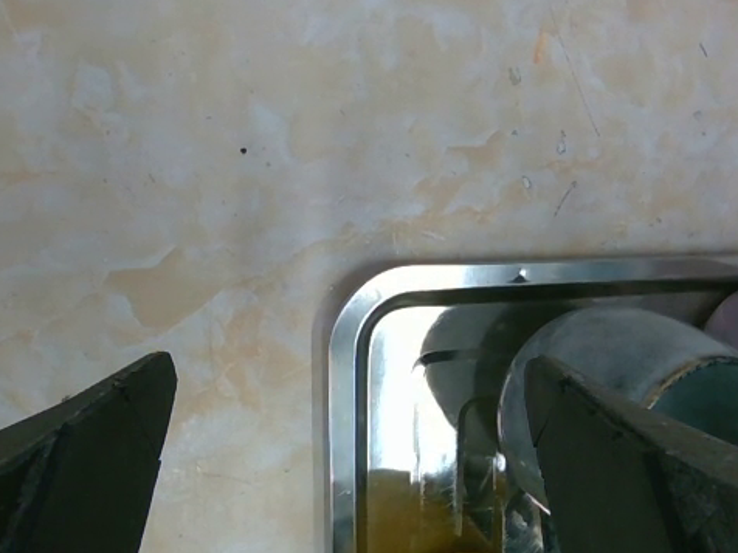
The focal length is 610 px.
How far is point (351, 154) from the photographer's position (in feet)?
0.82

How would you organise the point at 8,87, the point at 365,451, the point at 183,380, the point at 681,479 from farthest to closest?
the point at 365,451, the point at 183,380, the point at 8,87, the point at 681,479

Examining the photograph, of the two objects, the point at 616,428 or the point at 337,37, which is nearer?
the point at 616,428

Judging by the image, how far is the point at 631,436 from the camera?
9.4cm

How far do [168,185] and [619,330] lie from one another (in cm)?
17.9

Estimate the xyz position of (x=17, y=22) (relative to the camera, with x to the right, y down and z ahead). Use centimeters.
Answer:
(-12.3, -8.9, 20.9)

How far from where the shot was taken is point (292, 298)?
25.0 cm

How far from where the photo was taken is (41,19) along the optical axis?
21.1 centimetres

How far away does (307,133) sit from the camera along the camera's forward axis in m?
0.24

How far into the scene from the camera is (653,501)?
0.285 feet

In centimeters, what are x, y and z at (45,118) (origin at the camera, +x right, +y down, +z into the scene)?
(-11.7, -5.7, 21.4)

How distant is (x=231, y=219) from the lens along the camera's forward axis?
23.9 cm

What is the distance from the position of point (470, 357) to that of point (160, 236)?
0.476ft

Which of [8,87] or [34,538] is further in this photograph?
[8,87]

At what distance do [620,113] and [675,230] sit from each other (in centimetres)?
6.6

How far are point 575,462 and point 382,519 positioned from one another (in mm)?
177

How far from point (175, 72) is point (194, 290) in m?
0.08

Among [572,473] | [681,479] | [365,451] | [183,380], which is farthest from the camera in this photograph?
[365,451]

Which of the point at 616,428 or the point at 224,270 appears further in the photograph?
the point at 224,270

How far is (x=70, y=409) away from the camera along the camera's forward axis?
0.10 m

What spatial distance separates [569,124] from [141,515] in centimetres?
24.3

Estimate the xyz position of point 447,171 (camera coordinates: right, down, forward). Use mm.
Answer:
(34, -46, 266)

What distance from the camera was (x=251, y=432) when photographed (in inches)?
9.88
